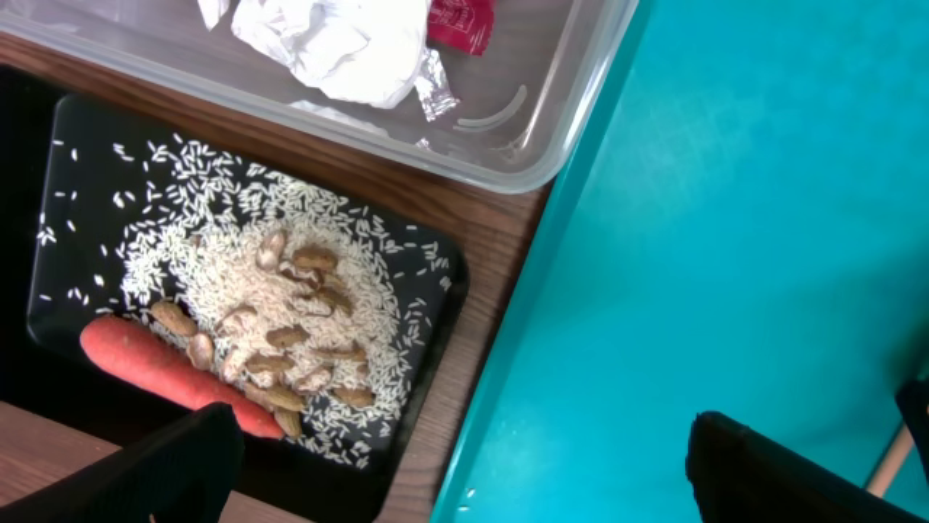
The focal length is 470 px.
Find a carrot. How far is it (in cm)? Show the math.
Position in the image: (124, 349)
Edges: (85, 329), (280, 427)
Span in pixels = √((280 - 85)² + (427 - 329)²) = 218 px
Physical span ≈ 12.9 cm
Distance from the camera = focal length × physical span / span in pixels = 470 × 12.9 / 218 = 27.8 cm
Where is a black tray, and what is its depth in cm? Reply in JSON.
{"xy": [327, 491], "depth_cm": 29.4}
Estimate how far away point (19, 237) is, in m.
0.284
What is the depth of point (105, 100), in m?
0.268
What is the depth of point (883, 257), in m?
0.247
